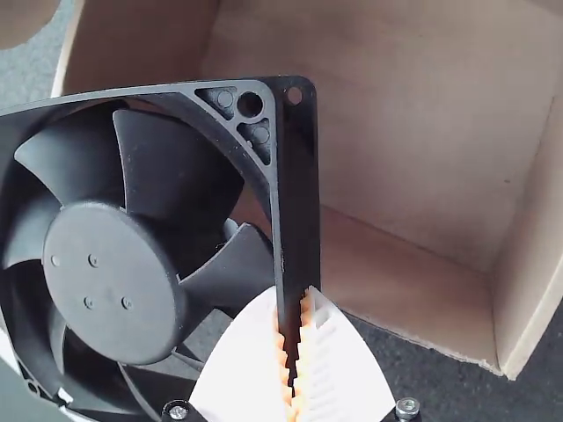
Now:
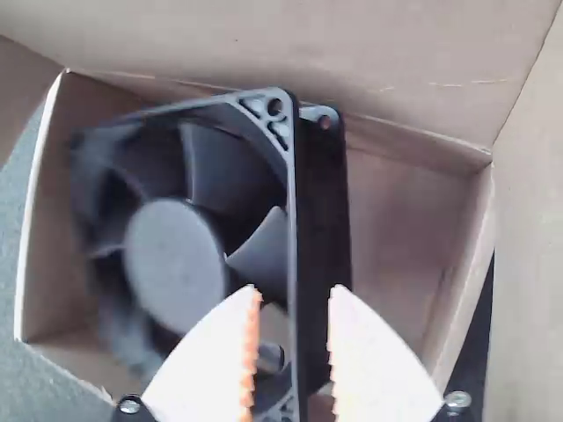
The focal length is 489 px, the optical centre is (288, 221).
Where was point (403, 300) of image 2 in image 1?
[507, 139]
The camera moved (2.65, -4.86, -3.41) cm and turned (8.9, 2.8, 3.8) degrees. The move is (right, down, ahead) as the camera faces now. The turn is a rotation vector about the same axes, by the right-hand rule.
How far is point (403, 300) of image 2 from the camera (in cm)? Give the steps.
In image 1: (507, 139)
Lens distortion: too large to triangulate
Depth ≈ 22.4 cm
